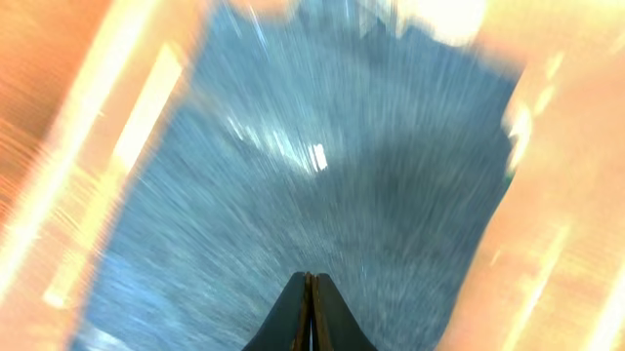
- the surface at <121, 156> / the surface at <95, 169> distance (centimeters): 3.4
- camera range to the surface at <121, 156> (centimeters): 33.3
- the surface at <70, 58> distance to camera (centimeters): 36.3
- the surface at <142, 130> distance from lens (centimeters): 33.2
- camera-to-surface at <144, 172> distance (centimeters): 19.0
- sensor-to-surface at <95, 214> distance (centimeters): 33.1
